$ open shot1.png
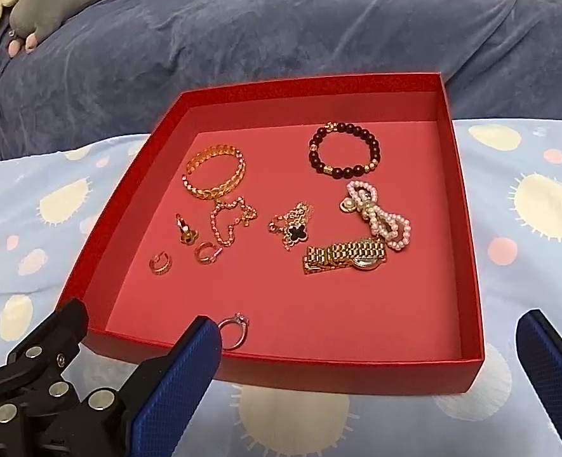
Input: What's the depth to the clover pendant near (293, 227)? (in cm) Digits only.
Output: 27.1
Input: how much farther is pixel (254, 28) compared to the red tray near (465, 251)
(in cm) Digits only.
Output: 50.6
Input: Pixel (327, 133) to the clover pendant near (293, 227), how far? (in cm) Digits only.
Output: 10.9
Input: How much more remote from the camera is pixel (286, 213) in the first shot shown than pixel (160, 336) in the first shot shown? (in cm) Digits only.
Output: 4.4
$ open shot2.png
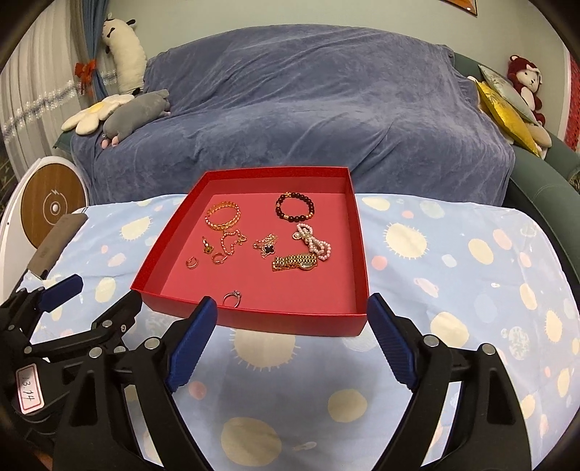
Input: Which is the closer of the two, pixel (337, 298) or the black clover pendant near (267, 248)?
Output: pixel (337, 298)
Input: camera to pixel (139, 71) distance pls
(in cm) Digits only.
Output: 102.1
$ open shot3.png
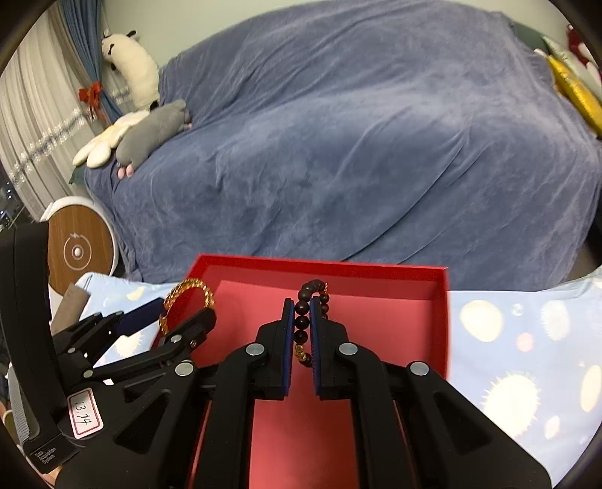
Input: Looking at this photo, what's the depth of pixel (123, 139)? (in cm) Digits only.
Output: 75.4
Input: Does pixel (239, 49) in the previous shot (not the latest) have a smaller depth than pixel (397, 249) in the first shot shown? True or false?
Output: false
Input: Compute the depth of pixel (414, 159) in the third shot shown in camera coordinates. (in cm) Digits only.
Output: 47.0
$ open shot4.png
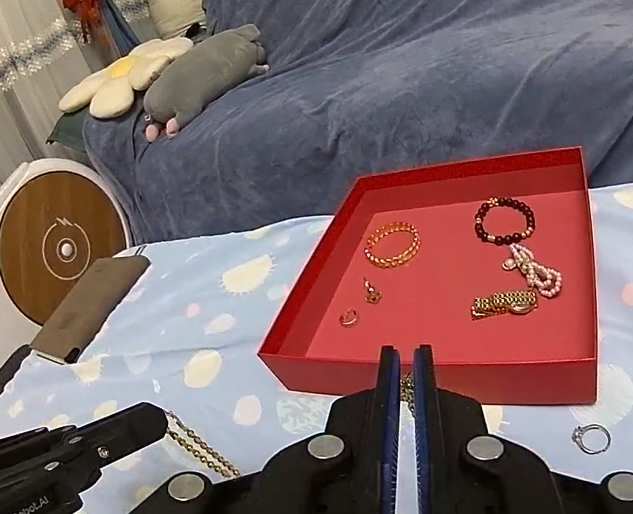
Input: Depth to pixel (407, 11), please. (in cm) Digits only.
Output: 106.8
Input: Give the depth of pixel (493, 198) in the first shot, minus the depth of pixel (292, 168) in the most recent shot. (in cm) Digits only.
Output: -77.6
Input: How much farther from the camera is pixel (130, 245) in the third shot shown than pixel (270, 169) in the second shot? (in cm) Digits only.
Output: 62.5
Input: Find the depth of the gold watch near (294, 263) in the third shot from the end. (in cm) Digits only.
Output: 25.4
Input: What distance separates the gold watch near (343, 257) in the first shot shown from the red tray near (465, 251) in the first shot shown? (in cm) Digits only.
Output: 7.8
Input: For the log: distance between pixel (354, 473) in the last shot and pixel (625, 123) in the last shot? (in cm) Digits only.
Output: 82.2
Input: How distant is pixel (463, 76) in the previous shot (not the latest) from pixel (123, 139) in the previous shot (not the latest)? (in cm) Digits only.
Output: 143.5
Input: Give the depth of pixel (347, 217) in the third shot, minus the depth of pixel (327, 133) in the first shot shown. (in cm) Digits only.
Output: 25.9
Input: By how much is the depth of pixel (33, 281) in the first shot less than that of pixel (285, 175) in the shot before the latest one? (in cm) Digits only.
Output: 28.1
